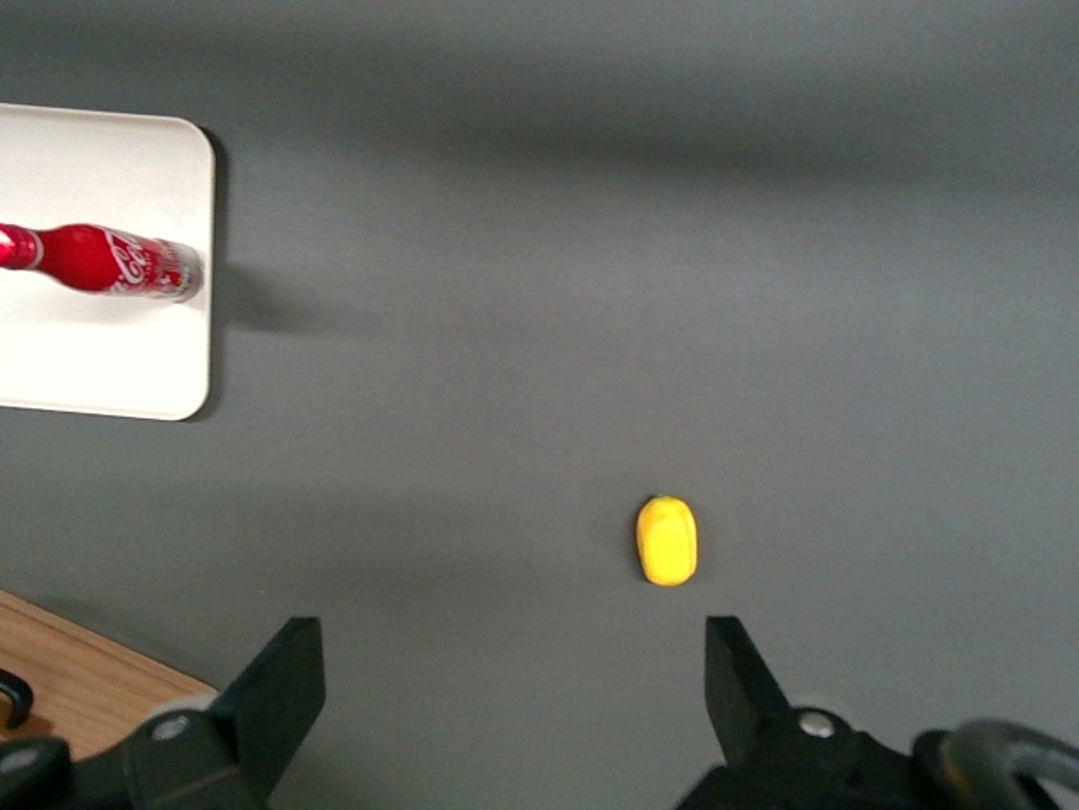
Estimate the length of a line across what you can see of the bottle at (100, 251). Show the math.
True span ≈ 4.8 cm
Edges: (97, 292), (103, 226)
Span in the image = √((103 − 97)² + (292 − 226)²) = 66 px
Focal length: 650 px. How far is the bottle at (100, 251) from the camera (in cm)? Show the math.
Depth = focal length × true span ÷ span in the image = 650 × 4.8 ÷ 66 = 47.3 cm
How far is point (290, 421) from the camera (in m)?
0.59
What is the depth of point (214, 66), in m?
0.56
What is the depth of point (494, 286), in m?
0.58
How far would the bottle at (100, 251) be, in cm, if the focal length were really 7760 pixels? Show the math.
Depth = focal length × true span ÷ span in the image = 7760 × 4.8 ÷ 66 = 564.4 cm
